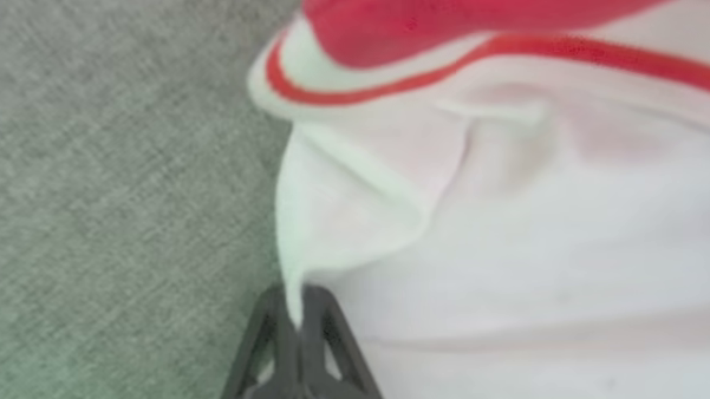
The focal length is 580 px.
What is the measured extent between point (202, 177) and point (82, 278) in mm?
26

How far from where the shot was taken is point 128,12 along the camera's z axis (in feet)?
0.313

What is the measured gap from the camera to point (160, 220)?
0.095 m

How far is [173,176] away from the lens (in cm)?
9.5

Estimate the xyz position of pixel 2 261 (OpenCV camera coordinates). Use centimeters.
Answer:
(-5.9, 1.1, 9.3)

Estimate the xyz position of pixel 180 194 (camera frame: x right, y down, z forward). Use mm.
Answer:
(-29, -1, 95)

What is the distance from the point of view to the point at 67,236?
0.307 ft

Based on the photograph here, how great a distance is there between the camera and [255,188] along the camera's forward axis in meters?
0.097

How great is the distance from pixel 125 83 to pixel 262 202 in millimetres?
30

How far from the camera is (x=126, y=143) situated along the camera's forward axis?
95 mm

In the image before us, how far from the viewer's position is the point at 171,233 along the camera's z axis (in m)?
0.095

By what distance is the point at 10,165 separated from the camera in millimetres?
93

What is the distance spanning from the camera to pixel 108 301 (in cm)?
9.4

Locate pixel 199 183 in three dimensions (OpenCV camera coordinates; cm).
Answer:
(-2.6, -0.3, 9.6)
